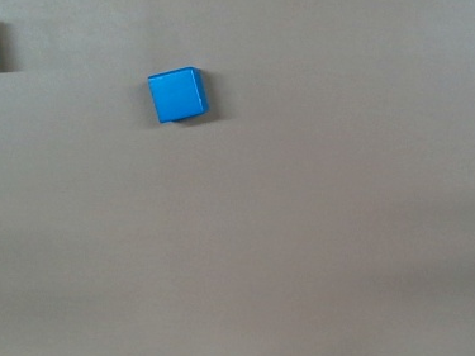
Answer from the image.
What's the blue cube @ 179,96's width (centimeters)?
Answer:
5 cm
the depth at the blue cube @ 179,96 (centimeters)?
Answer:
52 cm
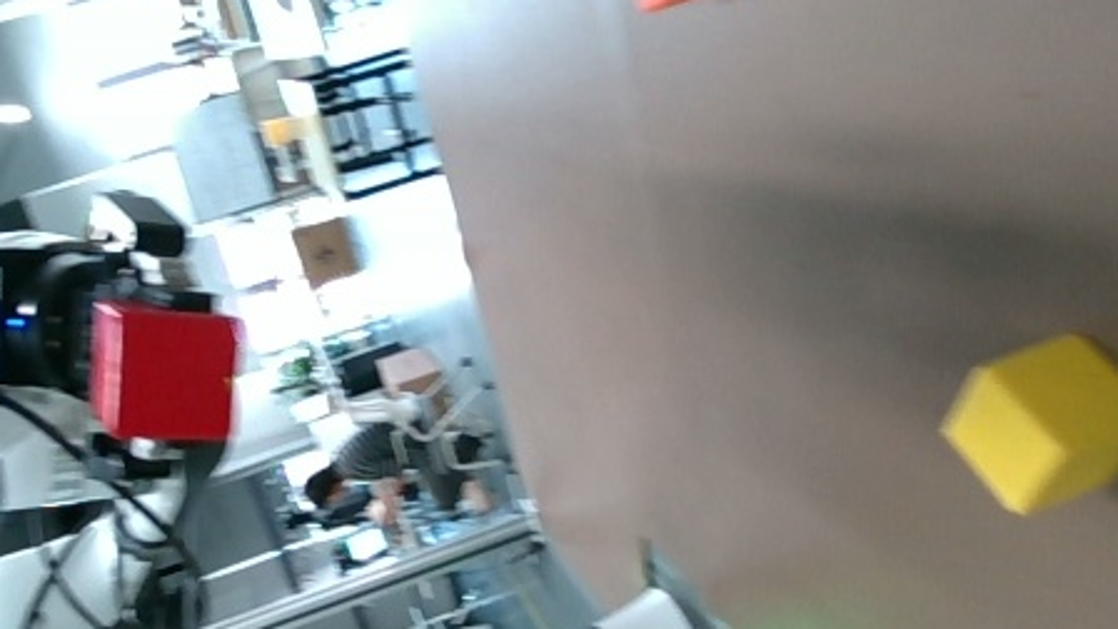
What's the block @ 1049,420's width (centimeters)?
Answer:
7 cm
the depth at the block @ 1049,420 (centimeters)?
Answer:
38 cm
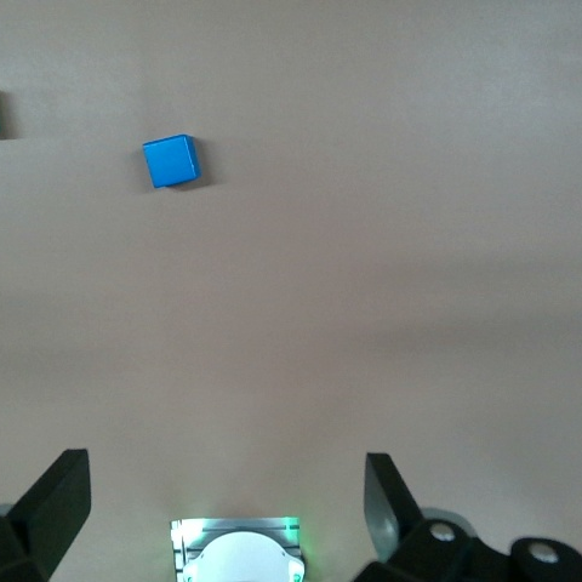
What's the blue block @ 172,163's width (centimeters)?
Answer:
5 cm
the depth at the blue block @ 172,163 (centimeters)?
Answer:
52 cm
